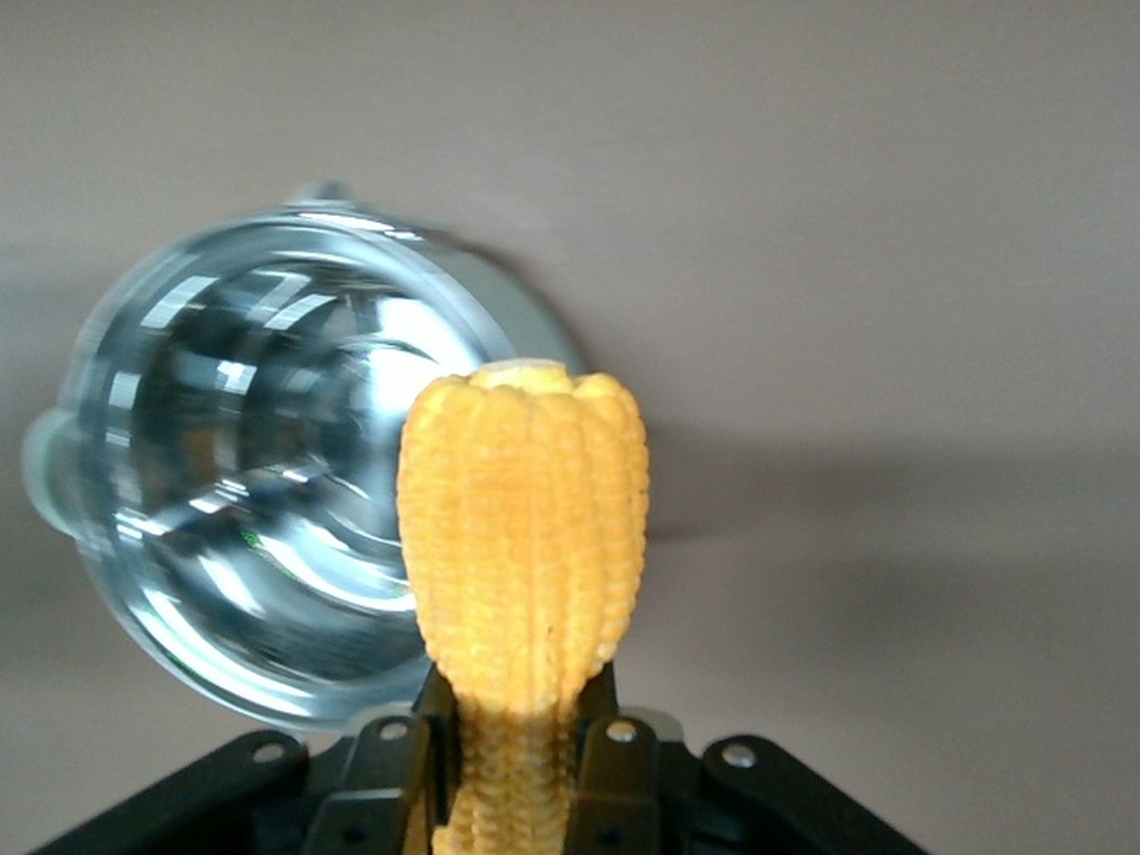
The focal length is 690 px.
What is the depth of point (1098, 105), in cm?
34.9
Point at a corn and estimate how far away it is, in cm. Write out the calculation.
Position in the image: (524, 458)
Endpoints: (417, 607), (633, 607)
Span in the image = 633 − 417 = 216 px
Physical span ≈ 4.2 cm
Depth = focal length × physical span ÷ span in the image = 690 × 4.2 ÷ 216 = 13.4 cm
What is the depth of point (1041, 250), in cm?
36.2
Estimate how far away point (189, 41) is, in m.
0.438
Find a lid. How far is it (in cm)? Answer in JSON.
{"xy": [252, 369], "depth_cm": 37.1}
